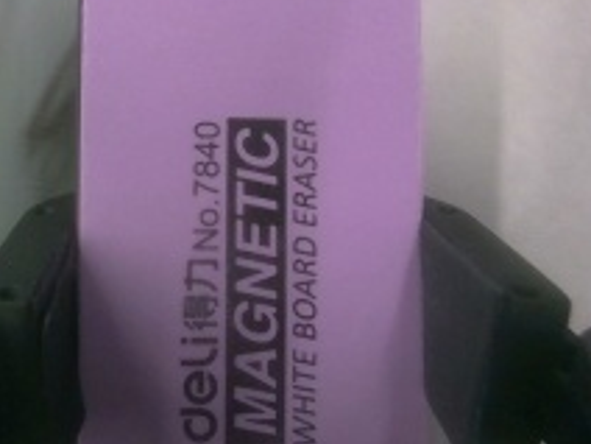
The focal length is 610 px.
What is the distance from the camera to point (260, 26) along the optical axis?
0.268 feet

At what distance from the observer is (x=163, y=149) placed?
7.9cm

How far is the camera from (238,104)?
8.1 cm

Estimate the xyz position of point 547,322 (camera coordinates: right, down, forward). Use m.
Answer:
(0.026, 0.010, 0.069)

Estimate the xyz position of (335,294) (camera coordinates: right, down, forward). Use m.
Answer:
(0.005, 0.010, 0.084)

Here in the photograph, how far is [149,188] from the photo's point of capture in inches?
3.10

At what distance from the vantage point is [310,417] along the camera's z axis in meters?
0.082

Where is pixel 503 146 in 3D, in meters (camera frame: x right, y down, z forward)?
(0.047, -0.018, 0.151)

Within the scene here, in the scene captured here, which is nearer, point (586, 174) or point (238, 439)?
point (238, 439)

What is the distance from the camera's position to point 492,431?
0.242ft

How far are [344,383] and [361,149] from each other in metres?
0.031

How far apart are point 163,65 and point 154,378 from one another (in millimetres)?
42

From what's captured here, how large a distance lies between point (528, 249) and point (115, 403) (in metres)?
0.098

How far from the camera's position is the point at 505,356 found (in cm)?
7.0

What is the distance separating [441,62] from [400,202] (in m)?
0.089

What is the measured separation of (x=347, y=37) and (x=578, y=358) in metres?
0.047

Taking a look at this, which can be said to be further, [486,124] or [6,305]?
[486,124]

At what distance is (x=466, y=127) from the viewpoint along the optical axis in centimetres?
15.5

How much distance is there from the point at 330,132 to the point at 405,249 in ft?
0.061

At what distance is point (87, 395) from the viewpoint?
0.254 feet

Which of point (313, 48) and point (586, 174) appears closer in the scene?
point (313, 48)
